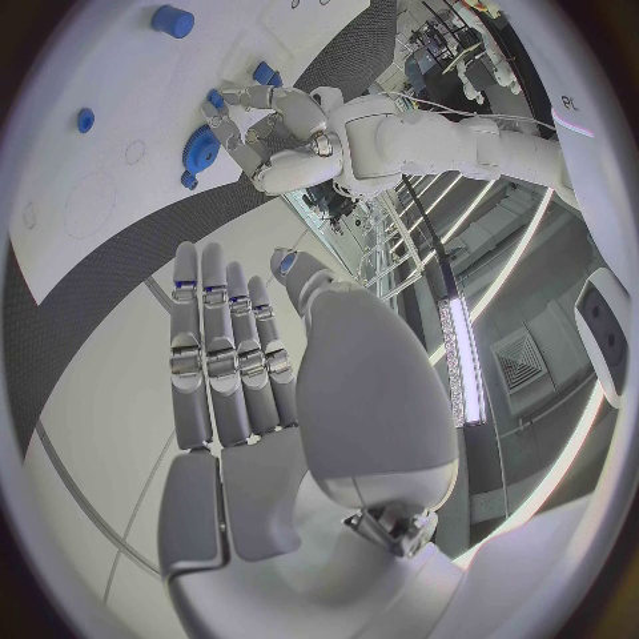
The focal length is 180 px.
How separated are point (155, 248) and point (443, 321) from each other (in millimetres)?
785

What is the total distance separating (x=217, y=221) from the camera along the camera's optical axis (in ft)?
1.36

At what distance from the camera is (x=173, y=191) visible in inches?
7.63

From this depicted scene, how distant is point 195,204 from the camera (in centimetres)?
27.2

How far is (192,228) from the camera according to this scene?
1.054ft

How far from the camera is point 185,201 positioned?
0.24 meters

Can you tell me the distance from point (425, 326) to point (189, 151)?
93.48 inches

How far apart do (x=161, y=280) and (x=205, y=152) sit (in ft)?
3.58

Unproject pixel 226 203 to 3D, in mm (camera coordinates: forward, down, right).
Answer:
(383, -232, -215)

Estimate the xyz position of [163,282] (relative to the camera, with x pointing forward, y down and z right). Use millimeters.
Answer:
(900, -183, -957)

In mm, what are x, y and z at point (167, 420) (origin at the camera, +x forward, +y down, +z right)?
(782, 478, -857)

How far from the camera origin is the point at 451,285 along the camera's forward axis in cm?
52.4

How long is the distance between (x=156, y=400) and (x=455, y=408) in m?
1.38

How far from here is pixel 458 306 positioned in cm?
49.1

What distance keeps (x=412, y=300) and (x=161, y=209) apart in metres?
2.54

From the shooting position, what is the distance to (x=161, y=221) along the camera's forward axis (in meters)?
0.22

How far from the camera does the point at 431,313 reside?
1.96m
